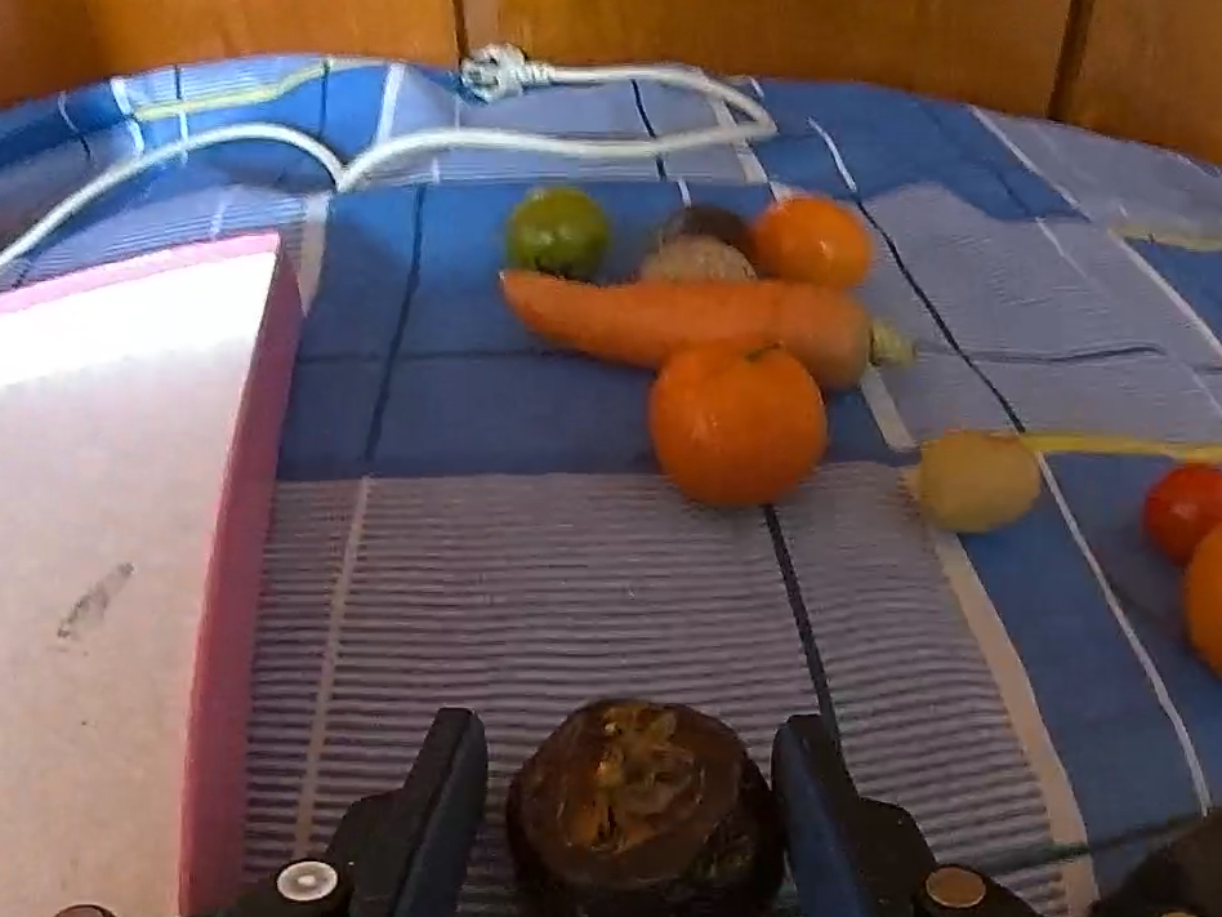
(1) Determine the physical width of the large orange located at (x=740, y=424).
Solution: Maybe 3.9 cm.
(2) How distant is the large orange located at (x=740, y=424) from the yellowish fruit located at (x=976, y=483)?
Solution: roughly 5.7 cm
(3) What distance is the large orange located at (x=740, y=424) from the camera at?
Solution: Somewhere near 16.3 cm.
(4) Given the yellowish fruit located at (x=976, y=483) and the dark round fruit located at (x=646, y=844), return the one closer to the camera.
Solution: The dark round fruit is closest.
